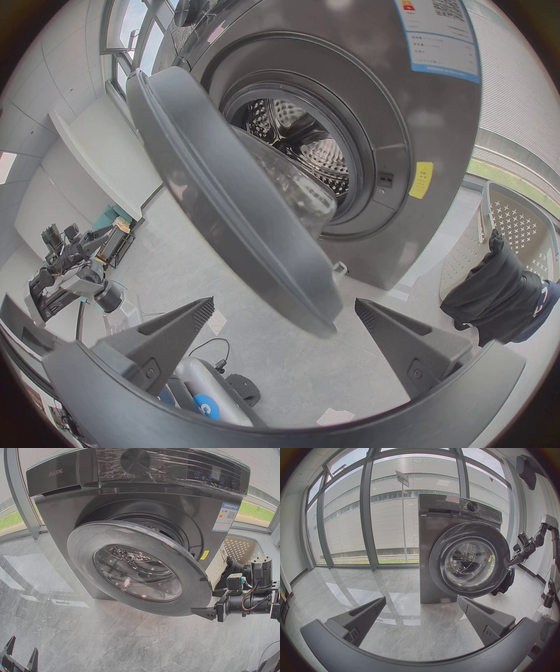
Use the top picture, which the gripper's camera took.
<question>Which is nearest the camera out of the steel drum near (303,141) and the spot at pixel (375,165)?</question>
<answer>the spot at pixel (375,165)</answer>
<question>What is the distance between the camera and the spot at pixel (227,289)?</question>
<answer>71.5 cm</answer>
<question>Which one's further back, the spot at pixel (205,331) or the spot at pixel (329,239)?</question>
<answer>the spot at pixel (205,331)</answer>
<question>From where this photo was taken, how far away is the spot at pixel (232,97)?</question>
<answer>20.1 cm</answer>
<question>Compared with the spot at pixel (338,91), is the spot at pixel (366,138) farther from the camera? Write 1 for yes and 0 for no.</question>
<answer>1</answer>
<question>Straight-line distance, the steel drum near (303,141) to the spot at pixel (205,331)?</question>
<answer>96.5 cm</answer>
